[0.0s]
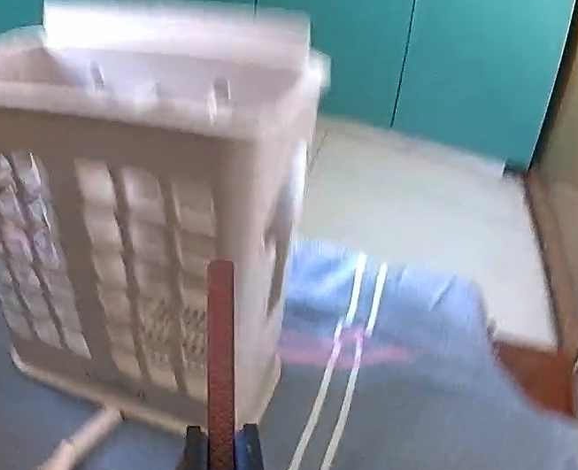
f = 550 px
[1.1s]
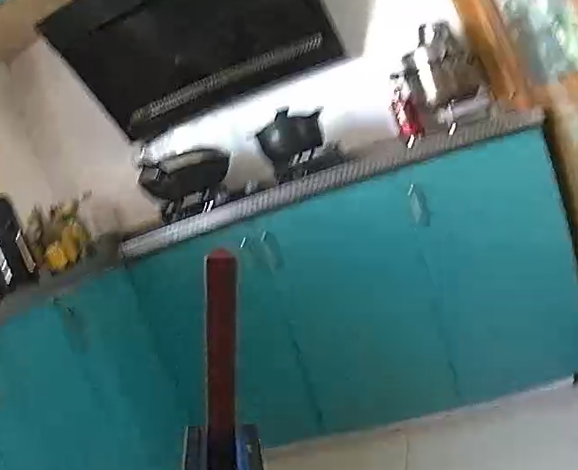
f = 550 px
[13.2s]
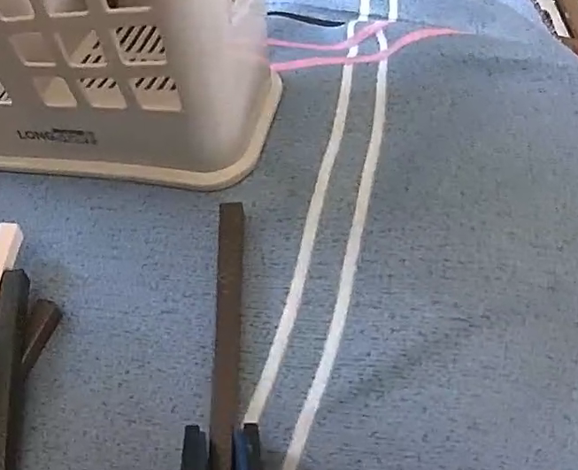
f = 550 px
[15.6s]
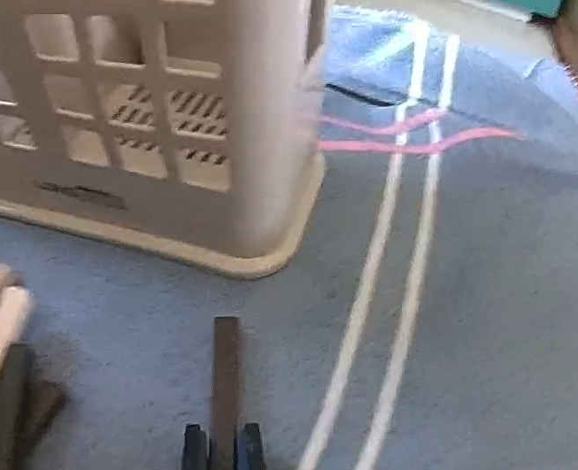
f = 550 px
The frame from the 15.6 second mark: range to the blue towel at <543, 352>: 132 millimetres
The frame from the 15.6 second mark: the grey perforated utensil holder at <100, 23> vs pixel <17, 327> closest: the grey perforated utensil holder at <100, 23>
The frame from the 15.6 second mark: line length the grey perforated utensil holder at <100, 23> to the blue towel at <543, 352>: 135 millimetres
